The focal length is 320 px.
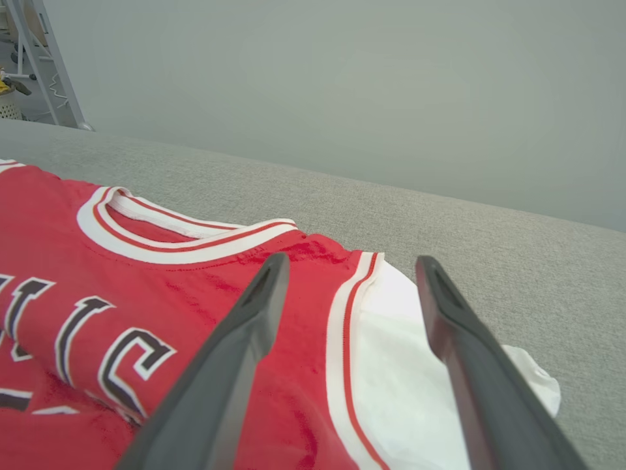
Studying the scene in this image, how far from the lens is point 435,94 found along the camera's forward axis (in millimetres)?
468

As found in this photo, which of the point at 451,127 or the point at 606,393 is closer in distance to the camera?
the point at 606,393

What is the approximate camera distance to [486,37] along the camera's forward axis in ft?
1.328

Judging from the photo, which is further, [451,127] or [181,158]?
[451,127]

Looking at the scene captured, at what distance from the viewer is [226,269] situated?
22.0 centimetres

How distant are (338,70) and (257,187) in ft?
0.947

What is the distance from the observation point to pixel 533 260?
25.7 centimetres

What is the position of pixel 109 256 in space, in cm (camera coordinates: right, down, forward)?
(-13.0, 1.4, 21.5)

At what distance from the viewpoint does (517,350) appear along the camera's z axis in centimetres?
18.1

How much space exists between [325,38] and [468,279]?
0.419 meters

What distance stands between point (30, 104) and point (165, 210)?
1685 millimetres

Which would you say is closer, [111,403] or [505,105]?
[111,403]

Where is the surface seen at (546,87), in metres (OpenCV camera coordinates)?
(0.326, -0.207, 0.413)

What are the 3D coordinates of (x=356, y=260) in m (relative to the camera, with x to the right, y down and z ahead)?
(0.032, 0.018, 0.231)

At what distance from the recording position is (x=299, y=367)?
17.1 centimetres

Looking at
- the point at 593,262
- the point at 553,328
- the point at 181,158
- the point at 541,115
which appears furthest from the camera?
the point at 541,115

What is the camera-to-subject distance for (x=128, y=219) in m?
0.250

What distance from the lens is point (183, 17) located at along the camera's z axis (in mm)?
526

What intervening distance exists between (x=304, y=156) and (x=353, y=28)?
22.7cm

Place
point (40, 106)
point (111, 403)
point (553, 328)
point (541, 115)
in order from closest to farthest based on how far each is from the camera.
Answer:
point (111, 403) < point (553, 328) < point (541, 115) < point (40, 106)

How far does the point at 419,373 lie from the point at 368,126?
446 mm

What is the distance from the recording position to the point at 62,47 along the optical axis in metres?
0.642

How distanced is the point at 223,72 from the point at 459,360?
2.001 feet
